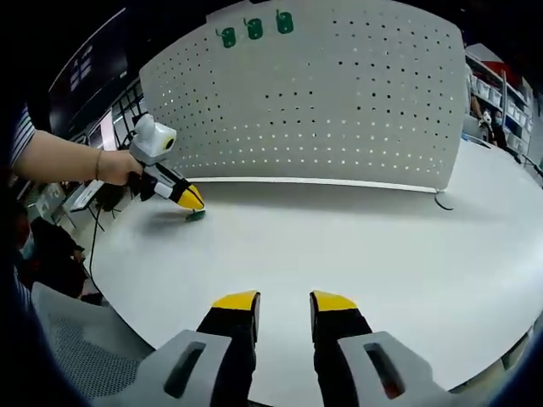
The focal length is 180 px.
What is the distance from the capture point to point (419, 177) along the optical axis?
0.28 m

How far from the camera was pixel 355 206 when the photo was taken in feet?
0.95

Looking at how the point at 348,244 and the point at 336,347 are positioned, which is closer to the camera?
the point at 336,347

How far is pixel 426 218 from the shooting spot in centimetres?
23.7

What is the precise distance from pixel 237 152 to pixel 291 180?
12.8 cm

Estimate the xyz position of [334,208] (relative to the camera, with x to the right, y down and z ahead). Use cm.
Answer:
(8.9, 0.0, 29.4)

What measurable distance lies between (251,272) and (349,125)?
274 millimetres

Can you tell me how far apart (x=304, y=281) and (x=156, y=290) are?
0.725 feet

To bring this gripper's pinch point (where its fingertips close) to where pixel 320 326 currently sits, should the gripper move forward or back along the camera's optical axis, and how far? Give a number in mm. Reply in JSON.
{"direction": "back", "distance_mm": 59}

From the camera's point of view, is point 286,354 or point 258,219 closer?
point 286,354

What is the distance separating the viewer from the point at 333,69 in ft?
0.68

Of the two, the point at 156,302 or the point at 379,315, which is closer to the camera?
the point at 379,315

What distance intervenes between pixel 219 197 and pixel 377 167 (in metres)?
0.33

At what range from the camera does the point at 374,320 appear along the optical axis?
0.15 m

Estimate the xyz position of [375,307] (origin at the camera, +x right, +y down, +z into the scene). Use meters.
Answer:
(0.103, 0.110, 0.157)

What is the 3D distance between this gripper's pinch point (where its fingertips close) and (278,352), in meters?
0.09

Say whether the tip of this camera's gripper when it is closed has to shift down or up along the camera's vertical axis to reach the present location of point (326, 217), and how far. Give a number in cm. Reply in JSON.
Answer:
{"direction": "up", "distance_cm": 4.1}

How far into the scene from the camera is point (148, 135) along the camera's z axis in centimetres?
21.1

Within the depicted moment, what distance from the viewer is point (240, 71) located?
9.51 inches

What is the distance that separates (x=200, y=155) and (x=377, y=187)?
1.324 ft

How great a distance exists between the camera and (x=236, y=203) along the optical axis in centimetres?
34.5

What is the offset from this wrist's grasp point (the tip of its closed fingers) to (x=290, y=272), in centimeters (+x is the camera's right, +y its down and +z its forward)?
(-0.1, 2.5, 8.6)

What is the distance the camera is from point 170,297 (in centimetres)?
19.4

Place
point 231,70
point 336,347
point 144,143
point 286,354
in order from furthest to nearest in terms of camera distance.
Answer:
1. point 231,70
2. point 144,143
3. point 286,354
4. point 336,347

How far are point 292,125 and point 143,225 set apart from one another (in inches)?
15.66

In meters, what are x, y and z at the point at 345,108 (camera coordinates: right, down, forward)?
(0.103, -0.163, 0.246)

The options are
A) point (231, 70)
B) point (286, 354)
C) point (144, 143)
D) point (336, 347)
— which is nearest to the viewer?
point (336, 347)
